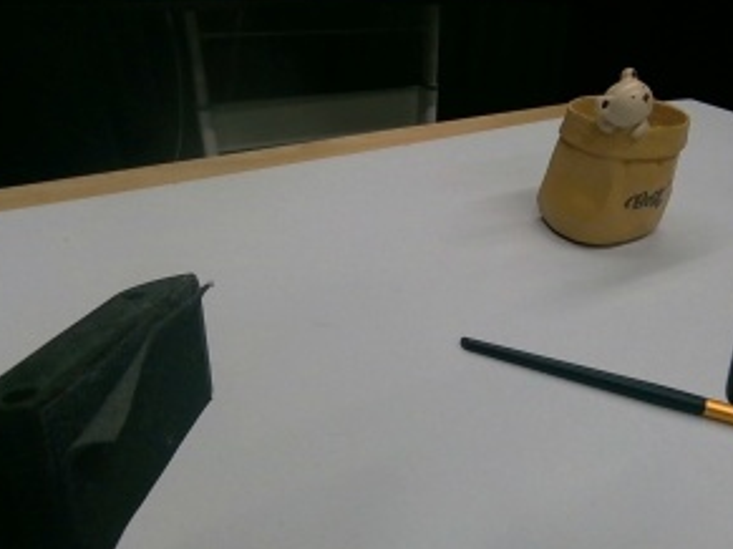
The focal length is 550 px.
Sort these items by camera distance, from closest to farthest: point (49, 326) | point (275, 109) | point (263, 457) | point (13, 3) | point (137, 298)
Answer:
point (137, 298), point (263, 457), point (49, 326), point (13, 3), point (275, 109)

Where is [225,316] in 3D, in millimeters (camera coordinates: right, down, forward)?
(-71, 21, 287)

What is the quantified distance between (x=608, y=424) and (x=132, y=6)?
108.1 centimetres

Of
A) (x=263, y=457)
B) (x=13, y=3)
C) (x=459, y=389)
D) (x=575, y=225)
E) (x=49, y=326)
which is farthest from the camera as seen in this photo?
(x=13, y=3)

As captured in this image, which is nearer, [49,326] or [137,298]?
[137,298]

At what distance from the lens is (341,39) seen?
1706 millimetres

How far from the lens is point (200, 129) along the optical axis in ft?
5.45

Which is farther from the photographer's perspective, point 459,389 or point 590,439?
point 459,389

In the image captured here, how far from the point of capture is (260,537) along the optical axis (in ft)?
0.60

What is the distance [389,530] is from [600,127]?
0.24 m

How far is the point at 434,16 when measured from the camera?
171.2 cm

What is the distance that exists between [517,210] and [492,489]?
236mm

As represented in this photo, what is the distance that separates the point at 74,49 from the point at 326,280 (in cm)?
152.9

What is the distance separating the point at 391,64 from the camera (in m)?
1.79

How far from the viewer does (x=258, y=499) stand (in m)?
0.20

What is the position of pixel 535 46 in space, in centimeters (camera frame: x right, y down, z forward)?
(62.3, -84.1, 195.6)

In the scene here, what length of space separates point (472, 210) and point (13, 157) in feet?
5.42

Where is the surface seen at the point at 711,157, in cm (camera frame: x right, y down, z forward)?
(31.4, -10.7, 46.9)

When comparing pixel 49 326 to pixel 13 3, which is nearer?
pixel 49 326

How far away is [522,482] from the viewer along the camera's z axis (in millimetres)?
198

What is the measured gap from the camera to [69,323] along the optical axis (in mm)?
282

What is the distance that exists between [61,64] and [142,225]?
1.42 m

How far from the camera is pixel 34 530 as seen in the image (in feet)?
0.20
